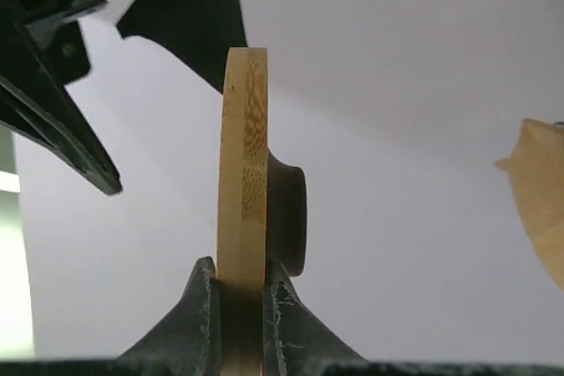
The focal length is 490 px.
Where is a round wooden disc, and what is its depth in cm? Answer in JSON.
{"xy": [243, 141], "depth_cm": 12.2}
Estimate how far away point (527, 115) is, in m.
0.631
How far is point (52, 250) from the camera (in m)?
0.755
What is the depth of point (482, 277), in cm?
63.1
